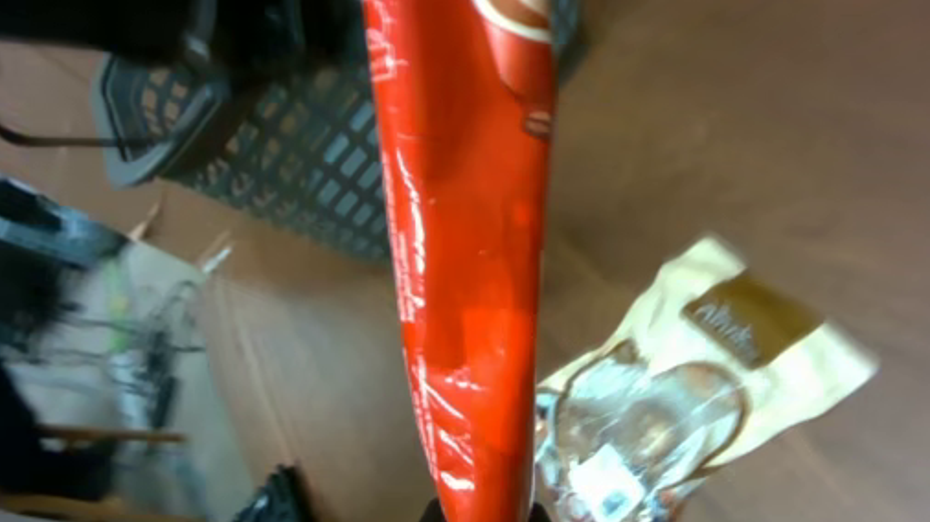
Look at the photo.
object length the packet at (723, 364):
8.7 in
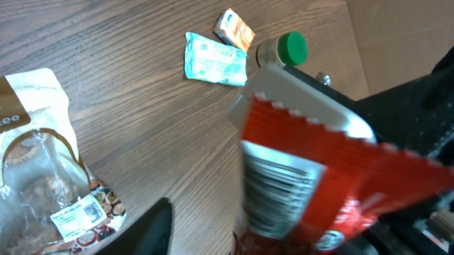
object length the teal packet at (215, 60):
4.5 in
